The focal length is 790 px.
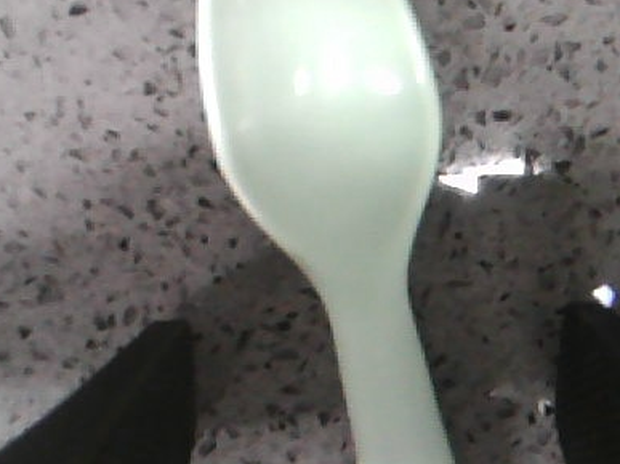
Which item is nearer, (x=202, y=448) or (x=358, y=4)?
(x=358, y=4)

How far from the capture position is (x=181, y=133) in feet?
0.415

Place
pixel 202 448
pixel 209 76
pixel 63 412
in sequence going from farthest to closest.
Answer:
pixel 202 448 → pixel 209 76 → pixel 63 412

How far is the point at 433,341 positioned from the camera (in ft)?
0.434

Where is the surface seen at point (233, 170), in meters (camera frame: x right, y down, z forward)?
(-0.011, -0.009, 0.119)

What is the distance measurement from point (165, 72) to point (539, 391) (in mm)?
80

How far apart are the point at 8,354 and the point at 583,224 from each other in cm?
9.6

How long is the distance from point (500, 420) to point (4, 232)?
0.086 m

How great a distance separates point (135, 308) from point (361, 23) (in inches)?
2.34

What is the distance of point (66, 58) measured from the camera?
0.124 metres

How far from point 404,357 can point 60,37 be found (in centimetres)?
7.2

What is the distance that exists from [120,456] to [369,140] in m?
0.053

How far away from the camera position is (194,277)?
132 mm

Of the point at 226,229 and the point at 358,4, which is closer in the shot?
the point at 358,4

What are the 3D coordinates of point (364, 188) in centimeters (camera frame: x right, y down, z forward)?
(0.8, -0.6, 11.7)

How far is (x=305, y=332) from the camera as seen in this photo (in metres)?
0.133

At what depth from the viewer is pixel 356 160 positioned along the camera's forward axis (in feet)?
0.381

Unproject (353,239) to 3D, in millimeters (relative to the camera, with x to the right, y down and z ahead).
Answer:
(6, 1, 119)

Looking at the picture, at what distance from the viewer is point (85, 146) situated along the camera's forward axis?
5.02 inches

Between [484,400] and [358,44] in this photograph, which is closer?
[358,44]

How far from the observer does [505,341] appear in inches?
5.20

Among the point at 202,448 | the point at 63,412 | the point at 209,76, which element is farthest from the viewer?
the point at 202,448

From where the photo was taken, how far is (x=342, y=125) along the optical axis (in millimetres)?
115
